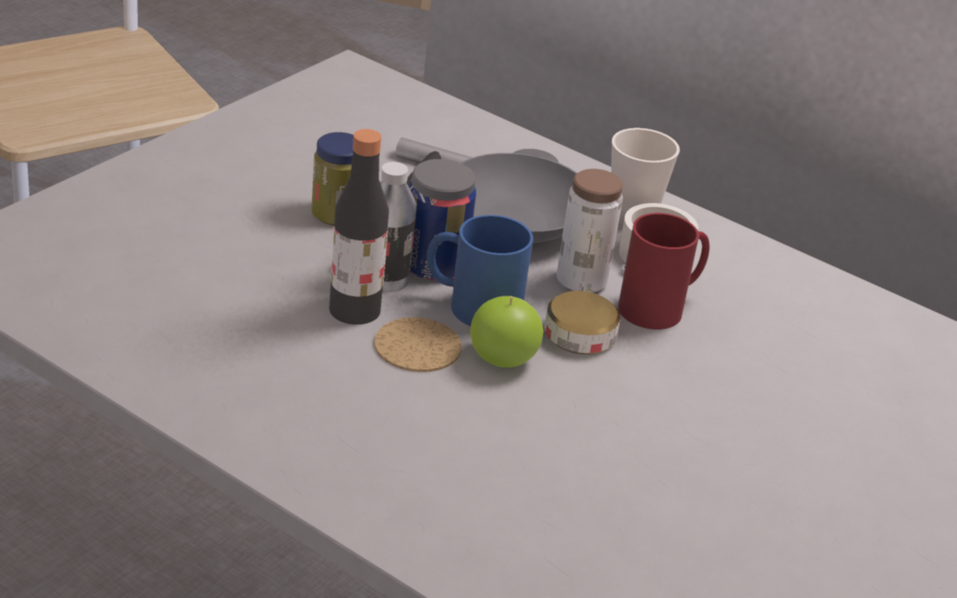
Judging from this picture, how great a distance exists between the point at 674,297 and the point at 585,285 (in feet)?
0.374

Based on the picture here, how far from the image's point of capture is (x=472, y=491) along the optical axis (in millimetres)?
1641

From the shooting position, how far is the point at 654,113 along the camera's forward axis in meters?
2.401

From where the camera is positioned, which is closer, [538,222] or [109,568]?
[538,222]

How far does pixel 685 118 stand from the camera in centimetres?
237.1

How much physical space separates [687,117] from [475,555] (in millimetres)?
1003

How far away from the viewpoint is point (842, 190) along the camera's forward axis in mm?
2262

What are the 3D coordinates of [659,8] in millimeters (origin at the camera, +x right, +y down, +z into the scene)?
(259, -416, 2320)

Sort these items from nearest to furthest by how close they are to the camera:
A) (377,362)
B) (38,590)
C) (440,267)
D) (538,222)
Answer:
(377,362), (440,267), (538,222), (38,590)

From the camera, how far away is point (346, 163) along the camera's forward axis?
6.457ft

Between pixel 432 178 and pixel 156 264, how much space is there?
34.2 centimetres

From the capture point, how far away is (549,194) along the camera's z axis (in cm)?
210.8

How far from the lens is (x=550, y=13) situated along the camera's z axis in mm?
2441

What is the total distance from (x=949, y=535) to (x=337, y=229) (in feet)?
2.387

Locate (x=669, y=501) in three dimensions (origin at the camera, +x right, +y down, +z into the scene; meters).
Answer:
(0.196, 0.207, 1.659)

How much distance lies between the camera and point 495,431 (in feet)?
5.651

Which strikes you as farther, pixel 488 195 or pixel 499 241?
pixel 488 195
